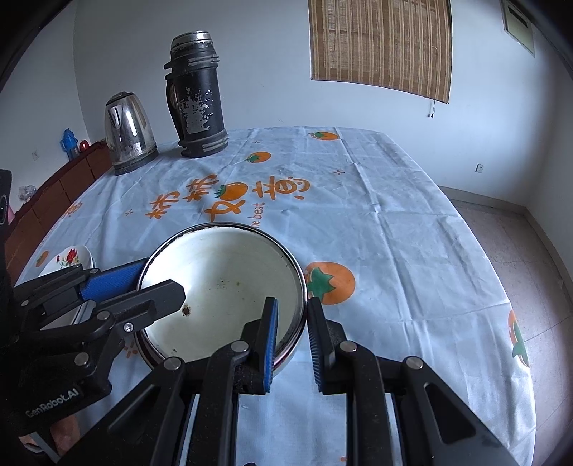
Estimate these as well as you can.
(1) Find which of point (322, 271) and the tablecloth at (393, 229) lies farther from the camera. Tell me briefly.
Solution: My answer is the tablecloth at (393, 229).
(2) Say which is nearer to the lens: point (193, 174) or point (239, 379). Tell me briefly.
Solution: Point (239, 379), by the look of it.
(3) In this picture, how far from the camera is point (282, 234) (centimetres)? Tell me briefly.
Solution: I'd estimate 26.8 centimeters.
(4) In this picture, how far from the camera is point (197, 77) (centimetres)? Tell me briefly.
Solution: I'd estimate 35.0 centimeters.
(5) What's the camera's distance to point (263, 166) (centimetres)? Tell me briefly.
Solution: The depth is 40.9 centimeters.
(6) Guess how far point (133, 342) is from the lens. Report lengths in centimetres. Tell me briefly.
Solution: I'd say 16.5 centimeters.
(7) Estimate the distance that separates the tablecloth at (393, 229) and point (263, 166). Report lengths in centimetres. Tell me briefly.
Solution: About 27.1 centimeters.
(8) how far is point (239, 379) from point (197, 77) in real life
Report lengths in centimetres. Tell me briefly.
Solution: Looks like 54.1 centimeters.
